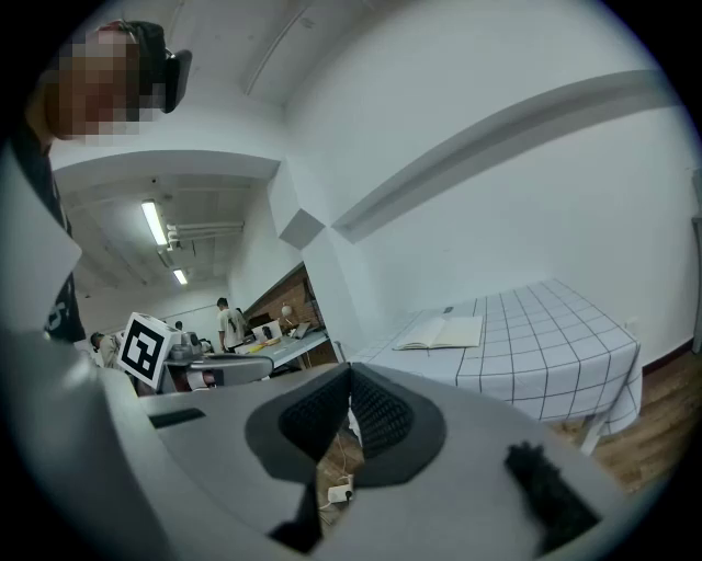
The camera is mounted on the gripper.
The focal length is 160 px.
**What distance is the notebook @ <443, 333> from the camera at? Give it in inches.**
Around 20.8 inches.

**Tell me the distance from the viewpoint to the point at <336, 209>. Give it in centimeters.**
It's roughly 101.1 centimeters from the lens.

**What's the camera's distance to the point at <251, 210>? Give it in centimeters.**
The point at <251, 210> sits about 220.3 centimeters away.

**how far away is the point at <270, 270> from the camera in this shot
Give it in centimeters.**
Depth: 200.3 centimeters.

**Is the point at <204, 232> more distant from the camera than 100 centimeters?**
Yep.

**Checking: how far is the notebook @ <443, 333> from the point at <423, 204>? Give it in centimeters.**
65.3 centimeters

